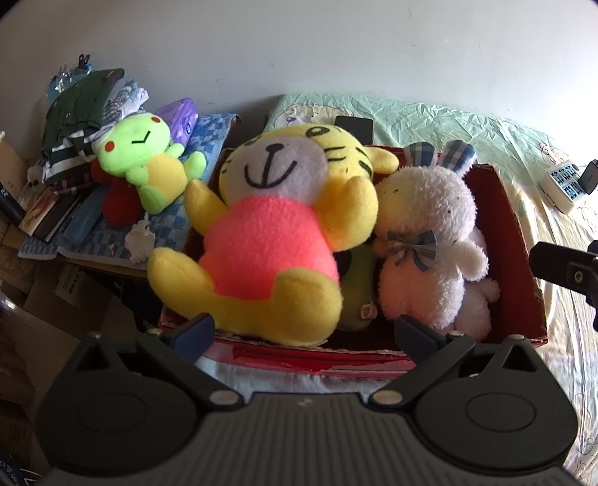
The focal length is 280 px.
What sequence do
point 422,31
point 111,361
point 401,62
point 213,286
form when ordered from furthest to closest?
1. point 401,62
2. point 422,31
3. point 213,286
4. point 111,361

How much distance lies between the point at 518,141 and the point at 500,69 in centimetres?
17.0

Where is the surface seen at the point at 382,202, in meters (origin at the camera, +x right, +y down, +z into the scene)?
(0.051, -0.032, 0.186)

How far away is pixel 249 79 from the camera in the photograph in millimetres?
556

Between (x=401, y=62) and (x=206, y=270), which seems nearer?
(x=206, y=270)

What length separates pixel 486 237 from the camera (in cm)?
25.1

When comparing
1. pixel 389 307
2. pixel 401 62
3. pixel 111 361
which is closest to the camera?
pixel 111 361

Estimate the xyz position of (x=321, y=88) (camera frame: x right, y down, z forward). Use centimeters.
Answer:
(3.0, -36.5, 56.0)

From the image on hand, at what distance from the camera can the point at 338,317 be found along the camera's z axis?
12.8 centimetres

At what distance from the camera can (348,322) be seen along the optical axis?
0.212 metres

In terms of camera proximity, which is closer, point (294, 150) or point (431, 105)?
point (294, 150)

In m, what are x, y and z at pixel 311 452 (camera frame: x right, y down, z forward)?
(0.001, 0.038, 0.043)

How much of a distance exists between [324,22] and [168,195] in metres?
0.449

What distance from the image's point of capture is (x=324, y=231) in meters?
0.165

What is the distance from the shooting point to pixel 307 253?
15.5 centimetres

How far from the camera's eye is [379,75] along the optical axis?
508mm

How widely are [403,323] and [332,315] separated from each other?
0.034 m

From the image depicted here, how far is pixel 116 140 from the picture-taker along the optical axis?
1.053 feet

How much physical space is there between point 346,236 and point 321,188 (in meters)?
0.033

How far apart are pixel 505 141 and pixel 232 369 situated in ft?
2.125

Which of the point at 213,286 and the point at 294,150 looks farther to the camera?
the point at 294,150

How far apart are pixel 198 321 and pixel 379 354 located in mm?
105

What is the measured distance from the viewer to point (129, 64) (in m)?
0.500
